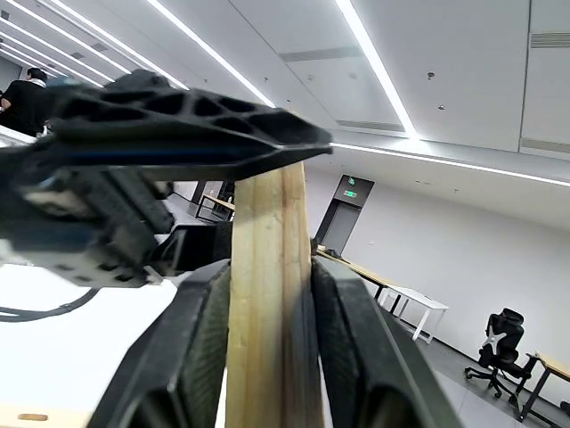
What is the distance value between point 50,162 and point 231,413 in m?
0.098

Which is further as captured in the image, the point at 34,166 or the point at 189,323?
the point at 34,166

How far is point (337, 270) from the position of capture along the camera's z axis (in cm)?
8.3

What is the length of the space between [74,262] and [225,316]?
0.229 ft

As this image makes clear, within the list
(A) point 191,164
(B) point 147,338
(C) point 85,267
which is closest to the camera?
(B) point 147,338

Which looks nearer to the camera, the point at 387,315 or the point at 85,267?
the point at 387,315

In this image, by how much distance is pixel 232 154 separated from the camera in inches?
3.17

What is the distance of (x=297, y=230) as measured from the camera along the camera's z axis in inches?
3.74

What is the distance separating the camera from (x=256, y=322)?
3.25 inches

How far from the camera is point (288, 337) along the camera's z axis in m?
0.081

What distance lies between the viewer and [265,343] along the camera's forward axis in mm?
81

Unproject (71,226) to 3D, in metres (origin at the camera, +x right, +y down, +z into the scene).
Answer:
(-0.076, -0.005, 0.099)

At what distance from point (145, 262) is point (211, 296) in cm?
8.0

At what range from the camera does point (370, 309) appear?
6.3cm

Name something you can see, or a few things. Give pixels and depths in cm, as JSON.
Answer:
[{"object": "crossbar", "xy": [268, 304], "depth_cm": 8.4}]

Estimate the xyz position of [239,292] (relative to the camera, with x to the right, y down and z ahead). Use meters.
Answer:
(-0.013, 0.017, 0.086)

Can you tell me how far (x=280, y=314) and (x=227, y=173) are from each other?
0.047 metres

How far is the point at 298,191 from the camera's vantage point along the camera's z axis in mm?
101
